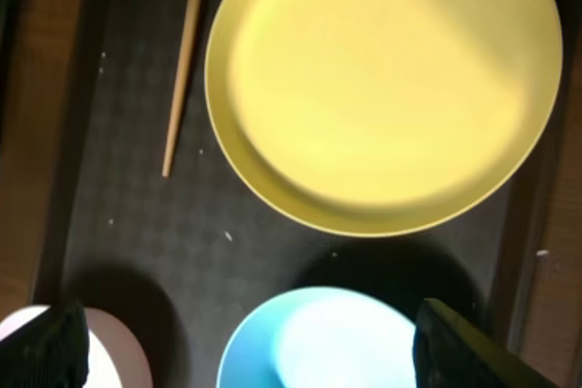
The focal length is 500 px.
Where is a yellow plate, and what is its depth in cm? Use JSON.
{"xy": [384, 62], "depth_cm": 27.8}
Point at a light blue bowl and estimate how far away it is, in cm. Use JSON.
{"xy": [316, 370], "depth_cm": 28.2}
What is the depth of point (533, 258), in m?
0.25
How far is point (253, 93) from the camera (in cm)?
30.6
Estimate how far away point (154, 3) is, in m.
0.34
